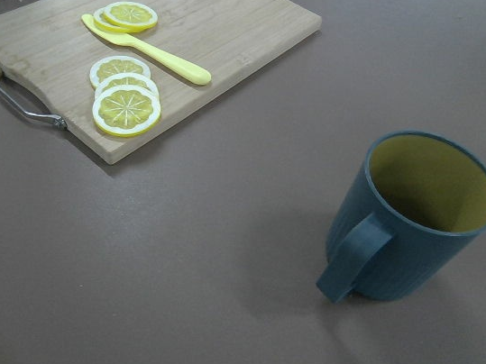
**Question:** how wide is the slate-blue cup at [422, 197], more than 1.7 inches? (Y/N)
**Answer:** Y.

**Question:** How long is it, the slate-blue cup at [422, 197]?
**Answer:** 5 inches.

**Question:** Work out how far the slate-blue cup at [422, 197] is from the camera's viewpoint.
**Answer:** 12 inches.

